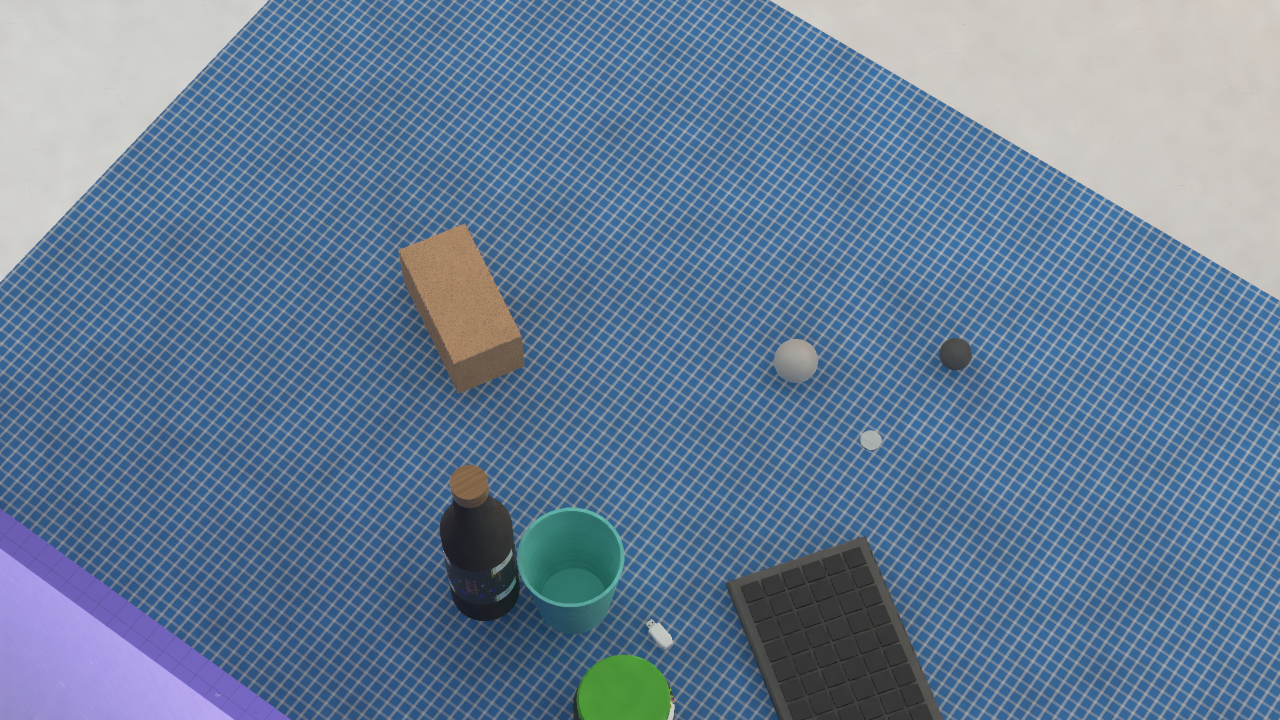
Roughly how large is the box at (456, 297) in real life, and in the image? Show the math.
Actual span ≈ 14.1 cm
Edges: (428, 238), (495, 377)
Span in the image = √((495 - 428)² + (377 - 238)²) = 154 px
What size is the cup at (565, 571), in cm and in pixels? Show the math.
Actual span ≈ 10.2 cm
Edges: (547, 623), (587, 510)
Span in the image = √((587 - 547)² + (623 - 510)²) = 120 px
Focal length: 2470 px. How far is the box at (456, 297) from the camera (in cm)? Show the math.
Distance from the camera = focal length · actual span / span in the image = 2470 · 14.1 / 154 = 226.1 cm
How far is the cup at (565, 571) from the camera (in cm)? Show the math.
Distance from the camera = focal length · actual span / span in the image = 2470 · 10.2 / 120 = 209.9 cm
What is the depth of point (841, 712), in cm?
209.1
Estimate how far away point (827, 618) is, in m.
2.129
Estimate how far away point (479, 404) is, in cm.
223.9
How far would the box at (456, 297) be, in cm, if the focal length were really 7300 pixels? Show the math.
Distance from the camera = focal length · actual span / span in the image = 7300 · 14.1 / 154 = 668.4 cm
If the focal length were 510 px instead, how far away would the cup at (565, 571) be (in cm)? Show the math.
Distance from the camera = focal length · actual span / span in the image = 510 · 10.2 / 120 = 43.4 cm
